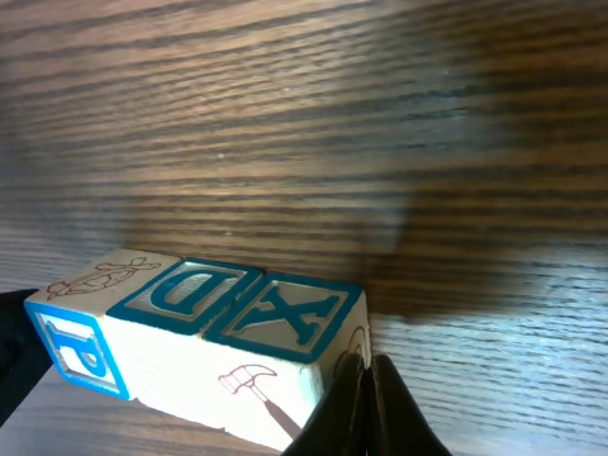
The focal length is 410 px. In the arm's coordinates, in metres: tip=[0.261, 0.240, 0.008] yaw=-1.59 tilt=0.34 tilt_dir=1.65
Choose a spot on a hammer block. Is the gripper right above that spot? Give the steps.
Hammer block: at (219, 340)
Going straight down, the gripper lands at: (385, 329)
Offset right in the picture ≈ -0.029 m
Offset up in the picture ≈ 0.010 m (as if seen from straight overhead; perspective puts the point's pixel below the landing spot)
Picture right, in the arm's axes = (cos(yaw), sin(yaw)) = (cos(-1.59), sin(-1.59)) = (-0.019, -1.000)
Picture up, in the arm's axes = (-sin(yaw), cos(yaw)) = (1.000, -0.019)
Move = offset right × picture right + offset up × picture up = -0.029 × (-0.019, -1.000) + 0.010 × (1.000, -0.019) = (0.011, 0.029) m
Goal = tip + move = (0.261, 0.240) + (0.011, 0.029) = (0.272, 0.269) m
Length of the move = √(0.011² + 0.029²) = 0.031 m
Lined up (within 0.02 m)? 0.031 ≥ 0.02, so no
